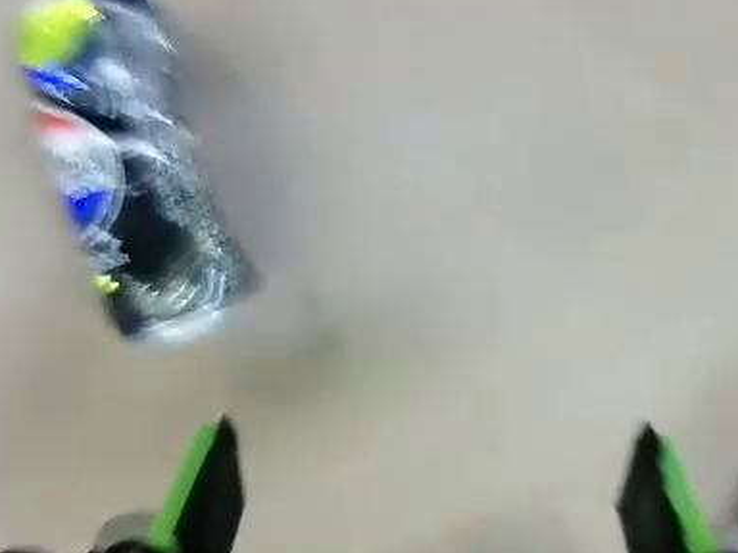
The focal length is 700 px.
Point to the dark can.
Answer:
(129, 164)

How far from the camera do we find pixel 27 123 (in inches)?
8.09

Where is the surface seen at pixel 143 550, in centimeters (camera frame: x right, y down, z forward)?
(-3.5, 4.2, 9.8)

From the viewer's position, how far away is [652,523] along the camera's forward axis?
0.378 ft

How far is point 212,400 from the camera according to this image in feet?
0.728

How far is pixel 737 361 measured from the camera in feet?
1.009

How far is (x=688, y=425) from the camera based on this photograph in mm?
297

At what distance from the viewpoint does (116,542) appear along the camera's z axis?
3.96 inches

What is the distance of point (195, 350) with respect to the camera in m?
0.220

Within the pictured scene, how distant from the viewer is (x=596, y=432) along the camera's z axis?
10.90 inches
